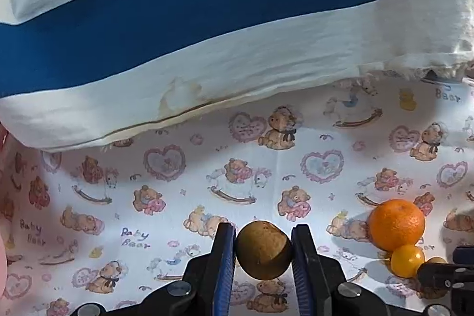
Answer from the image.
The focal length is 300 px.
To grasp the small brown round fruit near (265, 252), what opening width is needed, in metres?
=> Somewhere near 0.023 metres.
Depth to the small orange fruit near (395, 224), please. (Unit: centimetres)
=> It's 22.8 centimetres away.
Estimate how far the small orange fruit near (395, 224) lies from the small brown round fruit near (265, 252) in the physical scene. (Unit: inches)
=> 6.6 inches
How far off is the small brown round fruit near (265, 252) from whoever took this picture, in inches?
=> 4.2 inches from the camera.
